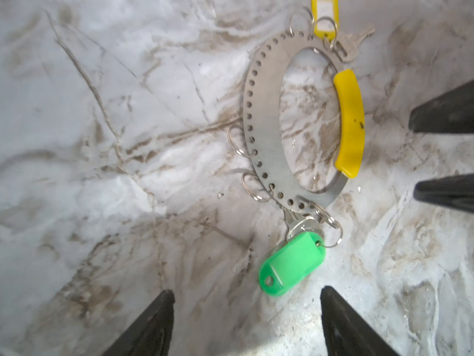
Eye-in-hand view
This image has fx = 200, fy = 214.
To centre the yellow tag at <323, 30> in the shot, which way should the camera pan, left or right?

right

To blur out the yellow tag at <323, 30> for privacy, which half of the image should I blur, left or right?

right

